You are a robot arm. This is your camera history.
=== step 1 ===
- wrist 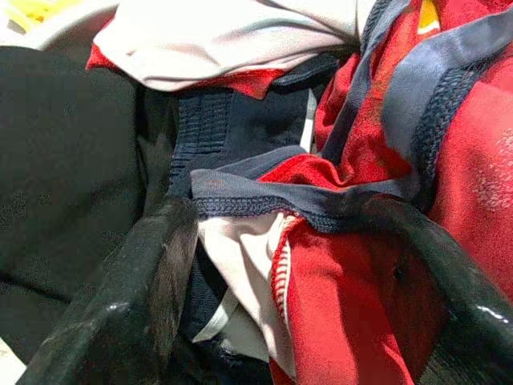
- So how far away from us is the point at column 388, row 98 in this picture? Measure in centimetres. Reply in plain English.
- Maybe 9.7cm.
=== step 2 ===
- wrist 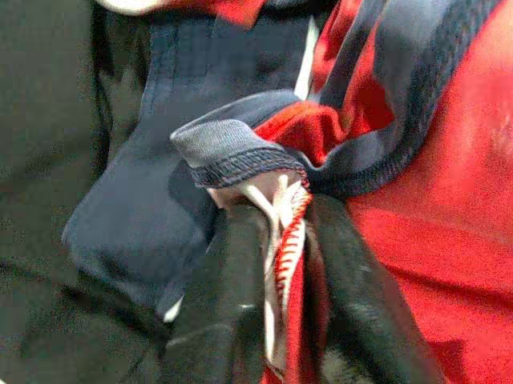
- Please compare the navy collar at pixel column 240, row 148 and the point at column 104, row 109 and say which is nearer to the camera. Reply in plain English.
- The navy collar at pixel column 240, row 148, it seems.
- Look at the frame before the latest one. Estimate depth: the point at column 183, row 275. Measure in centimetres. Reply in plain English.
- The point at column 183, row 275 sits about 8.5cm away.
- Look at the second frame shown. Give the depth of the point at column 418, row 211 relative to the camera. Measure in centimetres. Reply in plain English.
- The camera is 7.4cm from the point at column 418, row 211.
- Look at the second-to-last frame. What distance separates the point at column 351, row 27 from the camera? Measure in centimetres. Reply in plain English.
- Depth: 13.5cm.
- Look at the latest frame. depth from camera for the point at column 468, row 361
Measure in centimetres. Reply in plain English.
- Around 8.6cm.
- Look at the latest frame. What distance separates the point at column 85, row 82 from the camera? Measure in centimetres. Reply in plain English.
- That's 13.1cm.
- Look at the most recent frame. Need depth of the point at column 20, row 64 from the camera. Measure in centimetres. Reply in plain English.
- Roughly 12.2cm.
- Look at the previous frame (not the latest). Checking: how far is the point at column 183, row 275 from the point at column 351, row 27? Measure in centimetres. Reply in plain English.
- Around 11.9cm, point to point.
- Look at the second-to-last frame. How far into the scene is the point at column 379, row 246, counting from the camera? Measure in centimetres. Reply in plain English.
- Its depth is about 9.4cm.
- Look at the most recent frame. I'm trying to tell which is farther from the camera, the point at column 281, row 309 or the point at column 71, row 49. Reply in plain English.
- the point at column 71, row 49
